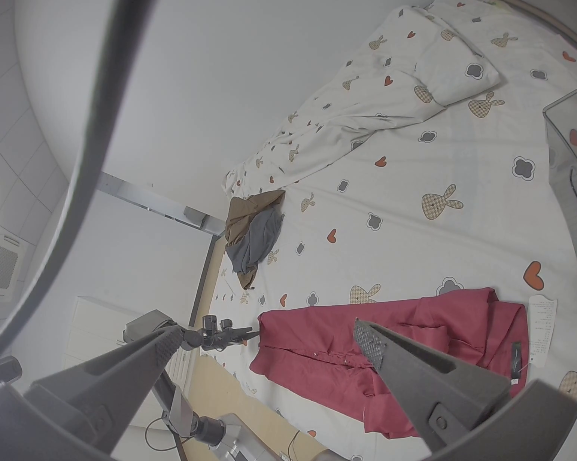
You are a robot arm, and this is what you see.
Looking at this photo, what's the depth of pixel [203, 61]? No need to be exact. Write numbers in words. seventy-nine centimetres
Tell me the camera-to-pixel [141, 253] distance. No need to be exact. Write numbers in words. two hundred sixty-nine centimetres
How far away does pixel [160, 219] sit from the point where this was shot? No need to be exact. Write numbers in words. three hundred six centimetres
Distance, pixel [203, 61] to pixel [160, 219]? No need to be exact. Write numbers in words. three hundred two centimetres
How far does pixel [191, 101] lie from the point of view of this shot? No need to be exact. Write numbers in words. one hundred two centimetres
